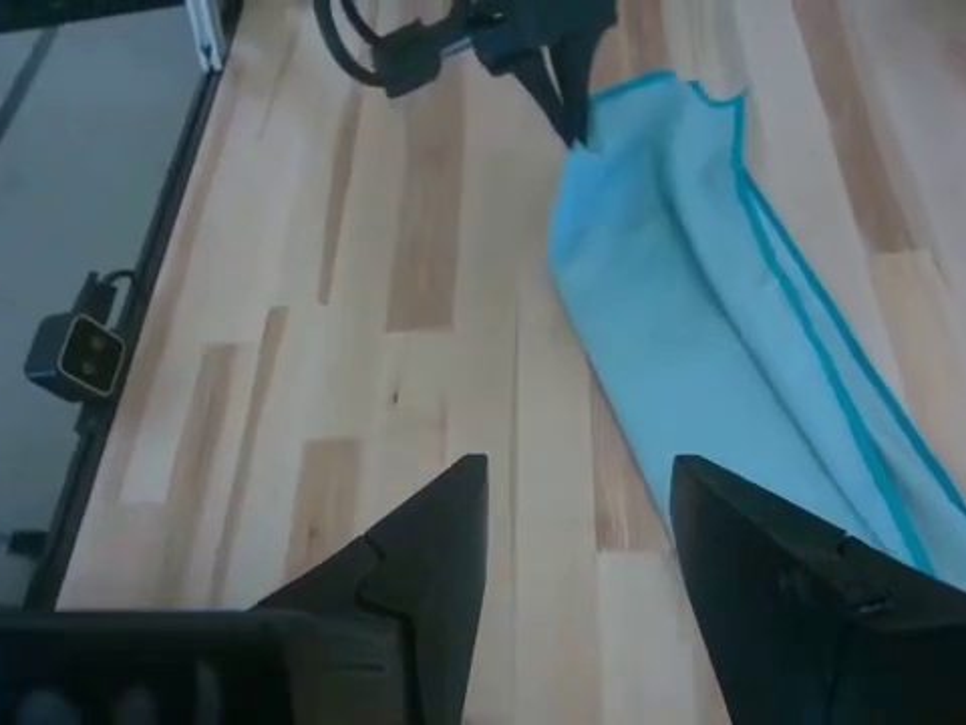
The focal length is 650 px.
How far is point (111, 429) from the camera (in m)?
0.43
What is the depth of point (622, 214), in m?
0.45
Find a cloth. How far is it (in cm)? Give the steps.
Pixel: (741, 383)
Edge pixels: (636, 457), (850, 332)
Span in the image = √((850 - 636)² + (457 - 332)²) = 248 px
True span ≈ 14.8 cm
Depth = focal length · true span / span in the image = 650 · 14.8 / 248 = 38.8 cm
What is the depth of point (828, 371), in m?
0.37
